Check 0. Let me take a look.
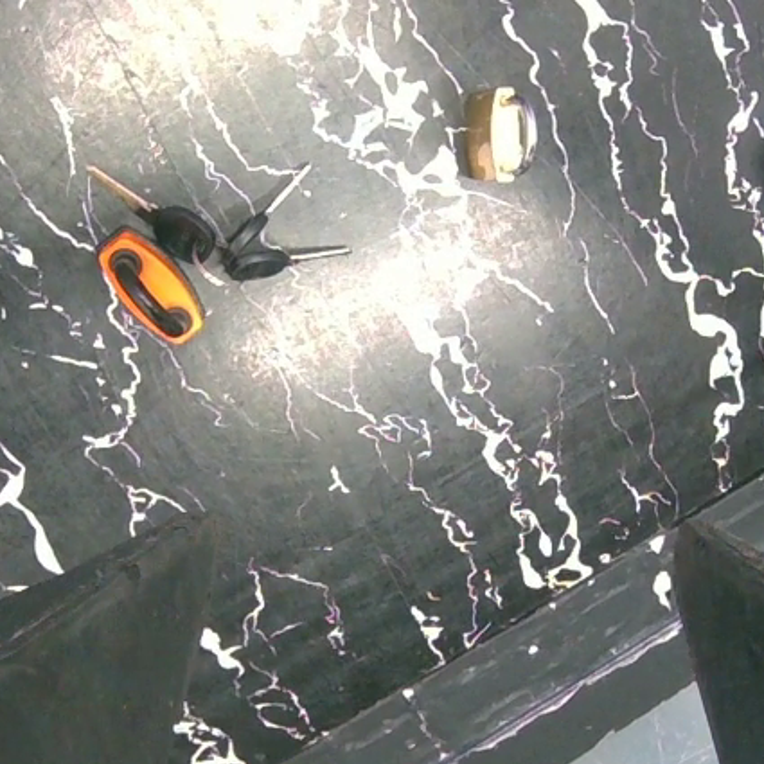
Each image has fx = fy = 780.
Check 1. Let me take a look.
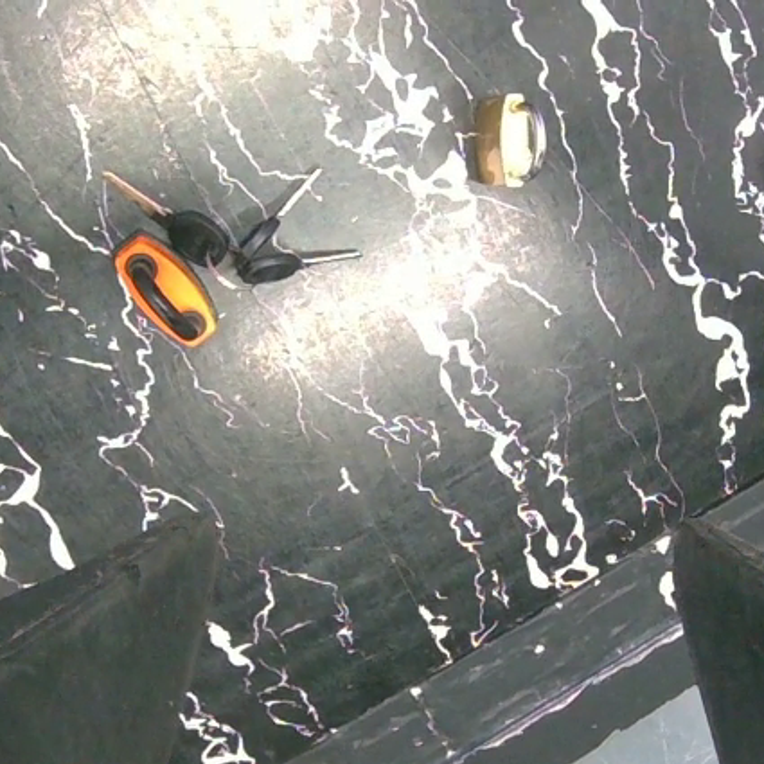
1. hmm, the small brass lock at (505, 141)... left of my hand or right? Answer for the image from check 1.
right
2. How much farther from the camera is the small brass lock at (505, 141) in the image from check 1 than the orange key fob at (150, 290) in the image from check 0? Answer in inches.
1.7 inches
